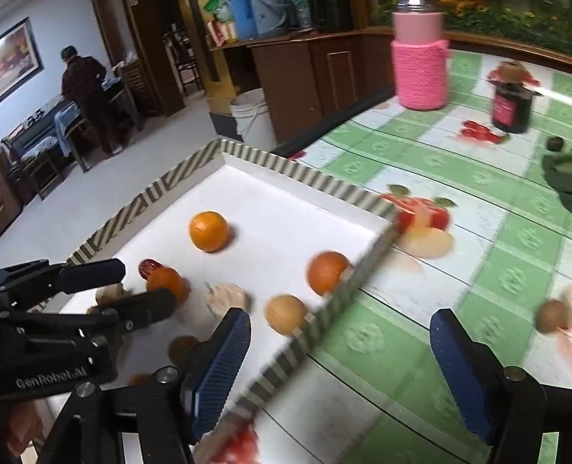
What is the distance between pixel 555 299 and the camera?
0.138 m

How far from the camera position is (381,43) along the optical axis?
3.677ft

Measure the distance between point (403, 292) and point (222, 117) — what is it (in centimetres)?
231.4

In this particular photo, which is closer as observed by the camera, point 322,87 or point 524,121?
point 524,121

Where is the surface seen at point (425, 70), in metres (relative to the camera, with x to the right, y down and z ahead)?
(0.178, -0.220, 0.341)

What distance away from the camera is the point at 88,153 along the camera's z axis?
320.8cm

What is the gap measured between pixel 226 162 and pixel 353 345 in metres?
0.254

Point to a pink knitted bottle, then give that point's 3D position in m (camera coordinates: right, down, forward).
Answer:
[418,58], at (0.165, -0.232, 0.332)

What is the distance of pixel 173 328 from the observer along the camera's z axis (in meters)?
0.221

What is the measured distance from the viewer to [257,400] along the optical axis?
0.518 ft

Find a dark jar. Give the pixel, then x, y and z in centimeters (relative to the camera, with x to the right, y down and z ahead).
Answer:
[511, 105], at (27.2, -16.1, 28.3)

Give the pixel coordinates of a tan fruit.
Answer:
[284, 313]

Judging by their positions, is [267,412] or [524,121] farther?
[524,121]

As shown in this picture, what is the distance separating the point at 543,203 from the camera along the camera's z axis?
214mm

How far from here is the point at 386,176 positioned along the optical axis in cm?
29.9

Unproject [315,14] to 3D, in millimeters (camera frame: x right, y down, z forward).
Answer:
(96, -1047, 1217)

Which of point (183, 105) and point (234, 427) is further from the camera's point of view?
point (183, 105)

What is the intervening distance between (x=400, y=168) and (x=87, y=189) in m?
3.116

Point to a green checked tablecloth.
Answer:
(506,278)

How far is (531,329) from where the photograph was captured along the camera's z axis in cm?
14.8

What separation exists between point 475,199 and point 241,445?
273 mm
